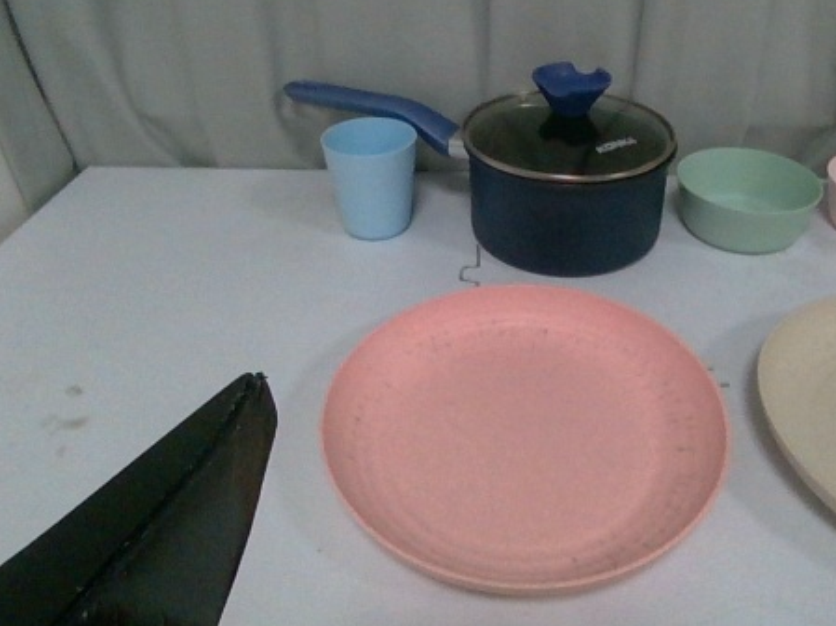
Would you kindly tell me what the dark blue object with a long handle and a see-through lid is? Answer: It is a saucepan with a lid.
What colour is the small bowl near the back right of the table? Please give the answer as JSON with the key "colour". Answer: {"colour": "light green"}
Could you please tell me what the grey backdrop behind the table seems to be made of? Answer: Fabric
Is the gripper going to be short of the pink plate near [525, 433] even after moving 20 centimeters in the direction it points? Answer: yes
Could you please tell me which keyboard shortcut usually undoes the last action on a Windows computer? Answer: Ctrl+Z
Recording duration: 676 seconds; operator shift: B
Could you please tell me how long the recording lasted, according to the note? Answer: The recording lasted 676 seconds.
